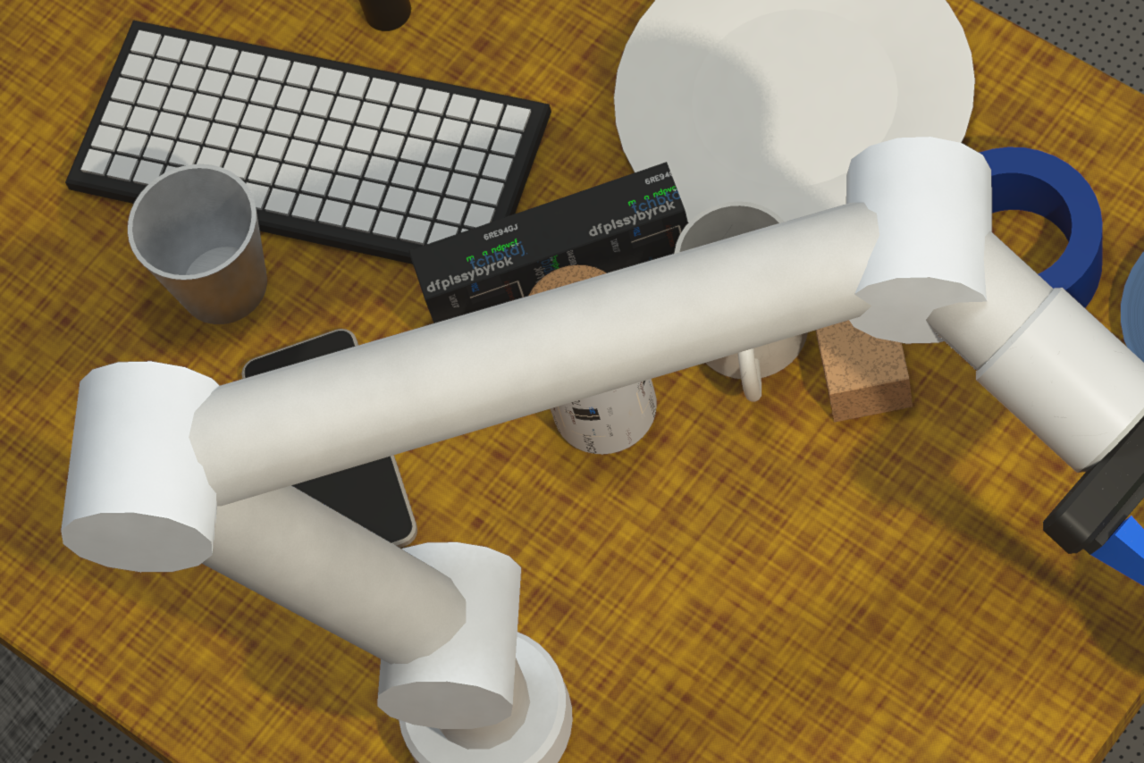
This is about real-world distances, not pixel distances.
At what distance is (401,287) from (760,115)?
259 millimetres

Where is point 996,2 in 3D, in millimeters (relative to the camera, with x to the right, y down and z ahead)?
(412, -369, 3291)

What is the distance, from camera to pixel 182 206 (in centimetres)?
218.4

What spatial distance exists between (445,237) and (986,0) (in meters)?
1.238

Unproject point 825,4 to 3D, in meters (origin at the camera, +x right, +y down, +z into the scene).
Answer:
(0.168, -0.249, 2.239)

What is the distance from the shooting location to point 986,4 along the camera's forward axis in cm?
329.2

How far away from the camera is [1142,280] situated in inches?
82.79

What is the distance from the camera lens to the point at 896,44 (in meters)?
2.216

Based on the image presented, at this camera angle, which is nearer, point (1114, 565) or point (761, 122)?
point (1114, 565)

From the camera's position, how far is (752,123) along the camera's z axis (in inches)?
86.95

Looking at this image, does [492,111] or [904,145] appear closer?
[904,145]

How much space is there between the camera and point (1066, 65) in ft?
7.214

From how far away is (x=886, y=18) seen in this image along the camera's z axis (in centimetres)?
222.4

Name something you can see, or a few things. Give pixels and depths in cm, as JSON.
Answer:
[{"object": "plate", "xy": [786, 94], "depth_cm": 221.5}]

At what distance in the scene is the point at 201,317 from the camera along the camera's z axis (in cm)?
219.7

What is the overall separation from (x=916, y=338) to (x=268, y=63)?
624 mm

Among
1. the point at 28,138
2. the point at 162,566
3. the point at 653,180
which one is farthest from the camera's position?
the point at 28,138

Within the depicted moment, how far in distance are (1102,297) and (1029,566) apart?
188 millimetres
